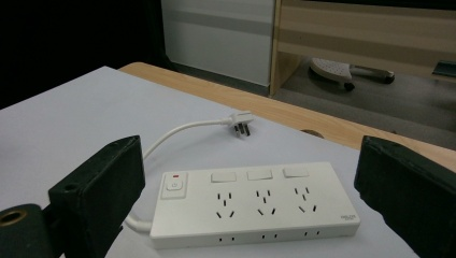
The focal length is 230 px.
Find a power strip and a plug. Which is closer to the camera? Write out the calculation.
Power strip: at (271, 203), depth ≈ 25.2 cm
Plug: at (241, 118), depth ≈ 36.2 cm
Depths: 25.2 < 36.2
Answer: power strip
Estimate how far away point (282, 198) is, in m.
0.26
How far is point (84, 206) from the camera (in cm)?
5.8
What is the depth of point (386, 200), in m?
0.08
